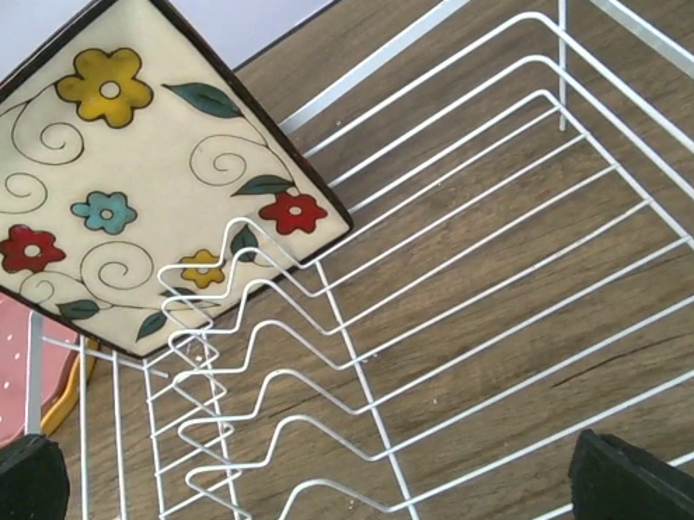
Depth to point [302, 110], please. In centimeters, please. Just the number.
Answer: 34.7
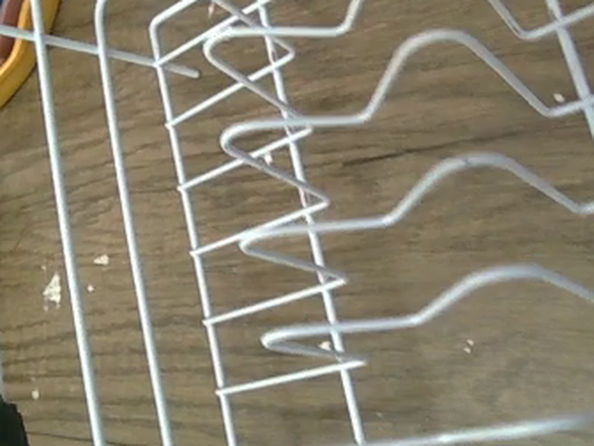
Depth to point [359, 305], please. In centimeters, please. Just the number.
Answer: 27.8
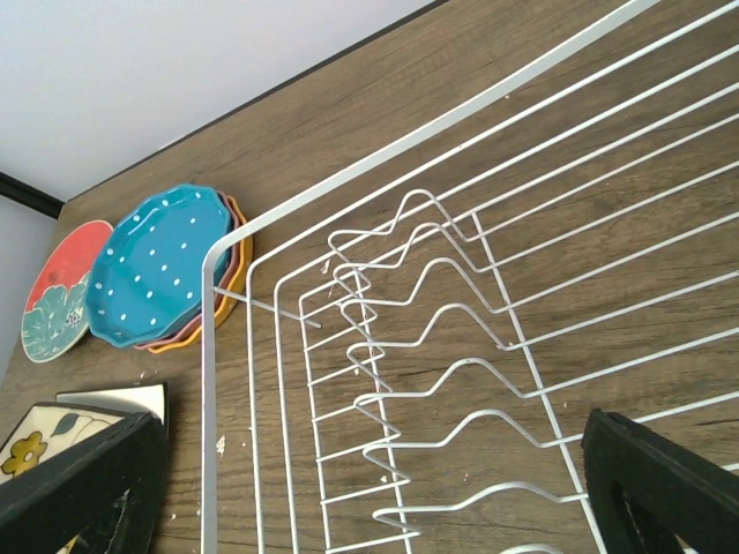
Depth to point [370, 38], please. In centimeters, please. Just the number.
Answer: 56.4
